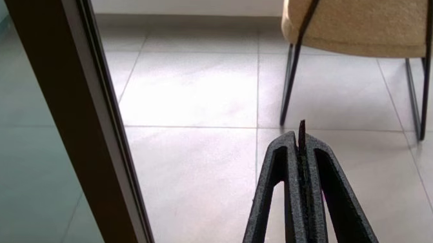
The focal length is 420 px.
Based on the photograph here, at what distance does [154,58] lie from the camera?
2.242 metres

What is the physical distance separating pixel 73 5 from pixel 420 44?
118.9 cm

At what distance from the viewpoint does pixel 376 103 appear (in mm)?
1864

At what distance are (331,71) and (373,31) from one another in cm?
66.1

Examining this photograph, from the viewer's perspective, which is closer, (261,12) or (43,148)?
(43,148)

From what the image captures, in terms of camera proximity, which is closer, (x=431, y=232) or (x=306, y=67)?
(x=431, y=232)

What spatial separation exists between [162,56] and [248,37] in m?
0.497

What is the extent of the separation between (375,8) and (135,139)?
101.3 cm

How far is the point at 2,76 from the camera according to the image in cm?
75.7

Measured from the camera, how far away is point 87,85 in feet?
2.431

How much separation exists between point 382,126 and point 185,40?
1.174 meters

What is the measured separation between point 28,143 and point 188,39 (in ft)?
5.352

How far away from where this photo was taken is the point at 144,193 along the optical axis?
149.4 centimetres

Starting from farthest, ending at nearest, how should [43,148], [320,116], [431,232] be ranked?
[320,116], [431,232], [43,148]

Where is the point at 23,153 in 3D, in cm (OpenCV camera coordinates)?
(-38.0, 6.7, 87.4)

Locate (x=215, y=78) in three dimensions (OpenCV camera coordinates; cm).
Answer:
(-0.1, -19.8, 207.6)

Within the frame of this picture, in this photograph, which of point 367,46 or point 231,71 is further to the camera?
point 231,71

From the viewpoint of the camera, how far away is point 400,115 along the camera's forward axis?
1.777 meters

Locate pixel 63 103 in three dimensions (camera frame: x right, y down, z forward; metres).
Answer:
(-0.261, -0.028, 0.763)

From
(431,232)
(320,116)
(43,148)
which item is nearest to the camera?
(43,148)

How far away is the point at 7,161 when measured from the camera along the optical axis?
89.2 centimetres

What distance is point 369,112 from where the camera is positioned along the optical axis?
1.813 m

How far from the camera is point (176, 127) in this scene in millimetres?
1783
